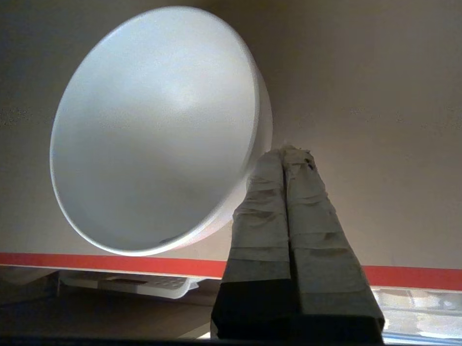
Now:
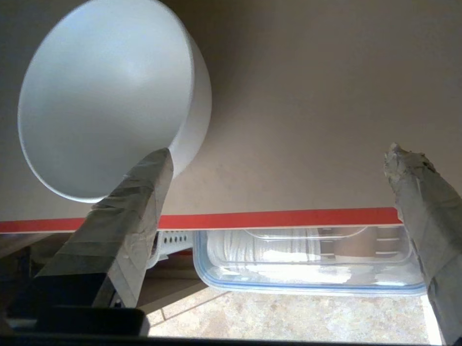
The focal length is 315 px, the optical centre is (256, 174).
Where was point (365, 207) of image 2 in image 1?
[461, 267]
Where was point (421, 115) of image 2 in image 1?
out of view
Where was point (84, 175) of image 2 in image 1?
[119, 216]
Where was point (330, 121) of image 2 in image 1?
[411, 157]
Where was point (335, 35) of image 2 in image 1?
[415, 54]
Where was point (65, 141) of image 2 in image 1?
[99, 175]
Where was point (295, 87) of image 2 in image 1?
[365, 115]
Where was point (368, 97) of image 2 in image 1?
[461, 128]
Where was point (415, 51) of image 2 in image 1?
out of view
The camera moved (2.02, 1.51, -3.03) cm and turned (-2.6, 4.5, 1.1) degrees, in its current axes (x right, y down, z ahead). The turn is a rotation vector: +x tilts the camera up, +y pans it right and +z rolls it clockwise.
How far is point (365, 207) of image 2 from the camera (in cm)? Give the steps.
Match in image 1: (461, 267)
Lens distortion: small
Corrected for the turn = (461, 267) rotated by (2.6, -4.5, -1.1) degrees = (427, 244)
Shift in x = 427 - 365 = 62 px
Pixels from centre = 427 - 256 = 171 px
Depth = (focal length × move right - pixels from centre × move ahead) / shift = (315 × 2.02 - 171 × (-3.03)) / 62 = (636.3 - (-518.13)) / 62 = 1154.43 / 62 = 18.6 cm
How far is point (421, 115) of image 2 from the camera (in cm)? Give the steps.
Match in image 1: out of view, so can't triangulate
Depth ≈ 17.8 cm
